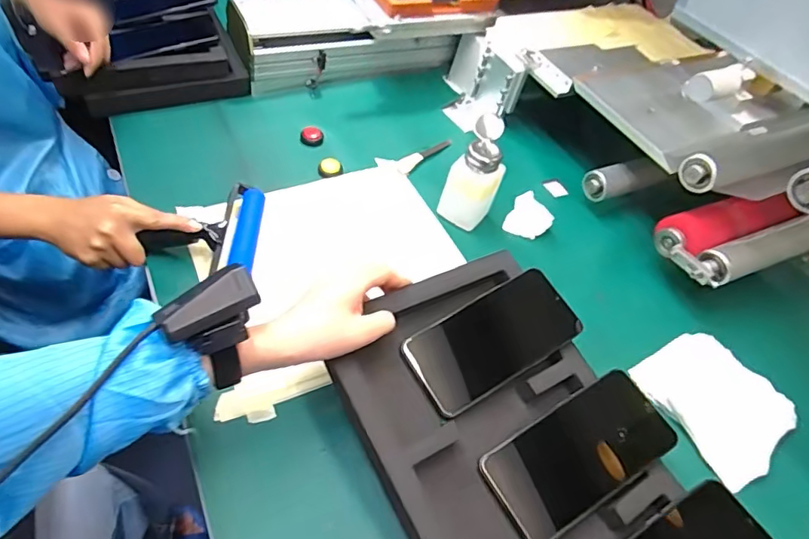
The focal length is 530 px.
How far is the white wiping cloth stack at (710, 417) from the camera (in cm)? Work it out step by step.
Edges: (658, 350), (768, 473)
True span ~ 16.6 cm
Apparent span = sqrt((768 - 658)**2 + (473 - 350)**2) = 165 px
Distance from the camera = focal length * true span / apparent span = 530 * 16.6 / 165 = 53.3 cm
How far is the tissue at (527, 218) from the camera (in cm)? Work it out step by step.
Edges: (533, 191), (510, 234)
True span ~ 6.2 cm
Apparent span = sqrt((533 - 510)**2 + (234 - 191)**2) = 49 px
Distance from the camera = focal length * true span / apparent span = 530 * 6.2 / 49 = 67.1 cm
